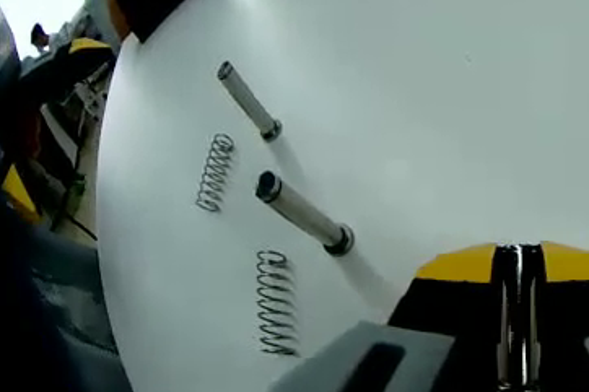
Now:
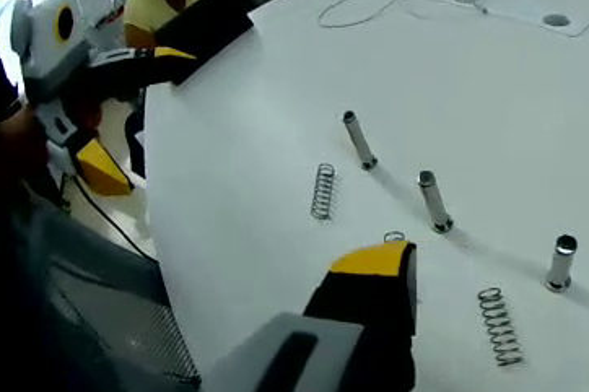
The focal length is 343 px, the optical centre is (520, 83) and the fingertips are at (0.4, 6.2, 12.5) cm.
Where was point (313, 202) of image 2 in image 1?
[201, 188]
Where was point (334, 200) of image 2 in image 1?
[226, 183]
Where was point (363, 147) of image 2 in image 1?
[256, 110]
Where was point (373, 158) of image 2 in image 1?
[275, 125]
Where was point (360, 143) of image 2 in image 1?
[250, 106]
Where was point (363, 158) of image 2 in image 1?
[260, 126]
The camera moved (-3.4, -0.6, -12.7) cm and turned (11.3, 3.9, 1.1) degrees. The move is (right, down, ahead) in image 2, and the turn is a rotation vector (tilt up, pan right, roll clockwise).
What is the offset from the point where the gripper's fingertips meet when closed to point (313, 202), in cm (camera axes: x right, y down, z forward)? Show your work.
Match in image 1: (201, 188)
Lens distortion: too large to triangulate
Depth by eye ≈ 23.7 cm
Right of the camera ≈ -17.4 cm
Down from the camera ≈ 10.0 cm
Offset = (right, down, depth) - fingertips = (-17.4, 10.0, 23.7) - (0.4, 6.2, 12.5) = (-17.8, 3.8, 11.2) cm
Would closing now pinch that exact spot? no
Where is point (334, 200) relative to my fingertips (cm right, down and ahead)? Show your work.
Match in image 1: (226, 183)
Lens distortion: too large to triangulate
Depth by eye ≈ 24.8 cm
Right of the camera ≈ -15.8 cm
Down from the camera ≈ 9.9 cm
Offset = (right, down, depth) - fingertips = (-15.8, 9.9, 24.8) - (0.4, 6.2, 12.5) = (-16.2, 3.7, 12.3) cm
Would closing now pinch that exact spot? no
